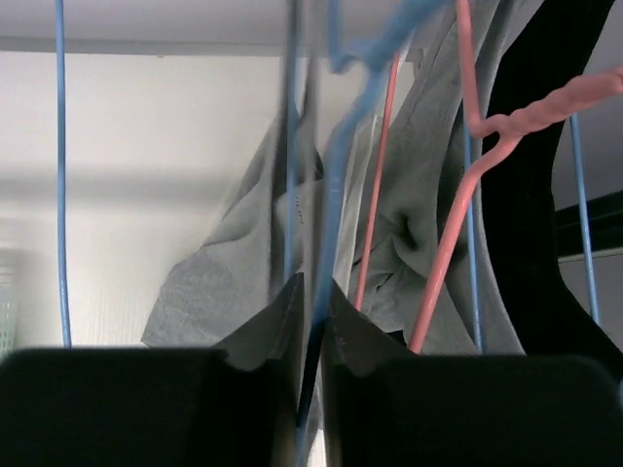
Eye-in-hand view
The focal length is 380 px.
Say which is more distant from the camera: the surface at 292,284 or the surface at 99,73. Answer in JSON. Answer: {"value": "surface at 99,73"}
distance from camera to the surface at 147,336 in m? Round it. Answer in JSON. Answer: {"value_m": 0.47}
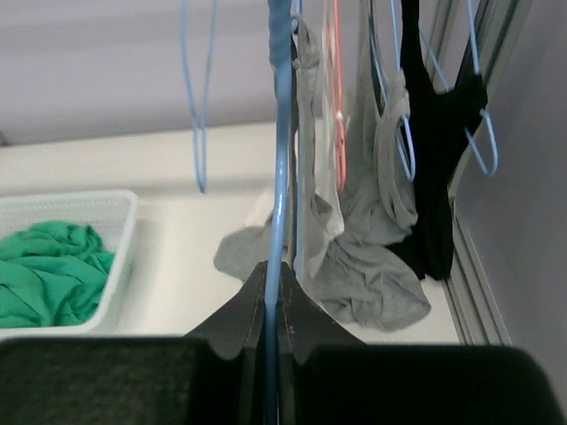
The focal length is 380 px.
Say which is more distant from the camera: the surface at 34,292 or the surface at 415,128. Answer in JSON. Answer: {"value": "surface at 34,292"}
distance from camera to the surface at 91,327 in m? Round it. Answer in JSON. Answer: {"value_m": 0.50}
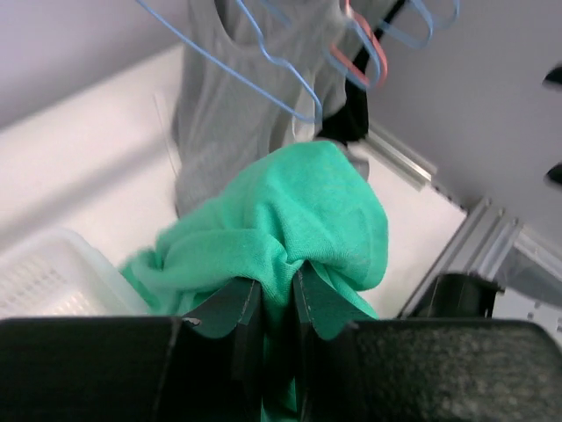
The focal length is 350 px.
Say which is more distant from the camera: the surface at 110,292 or the surface at 505,236. Answer in JSON. Answer: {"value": "surface at 505,236"}
distance from camera to the surface at 284,46 in m? Round it. Answer in JSON. Answer: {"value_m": 0.37}
